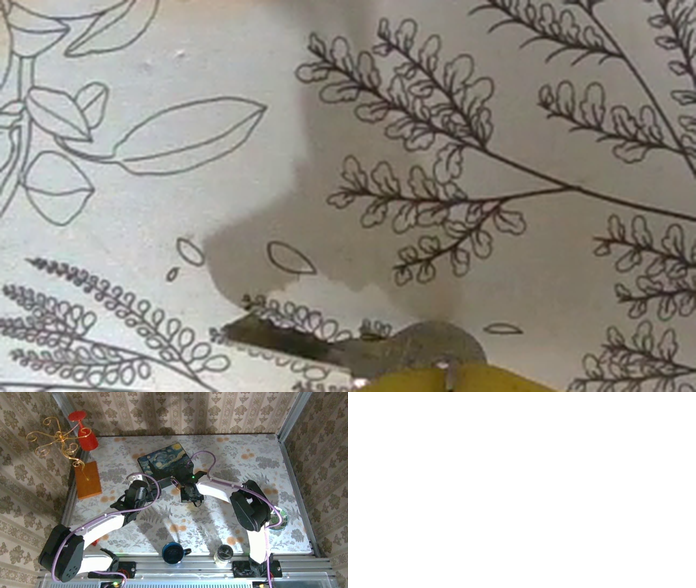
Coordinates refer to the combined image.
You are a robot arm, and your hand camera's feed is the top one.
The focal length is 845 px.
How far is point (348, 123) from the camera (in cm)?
10.7
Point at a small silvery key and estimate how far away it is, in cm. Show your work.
Position in the image: (369, 343)
Endpoints: (235, 343), (483, 354)
Apparent size = √((483 − 235)² + (354 − 343)²) = 248 px
Physical size ≈ 3.3 cm
Distance from the camera = focal length × physical size / apparent size = 845 × 3.3 / 248 = 11.2 cm
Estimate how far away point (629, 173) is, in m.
0.11
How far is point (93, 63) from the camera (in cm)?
10.6
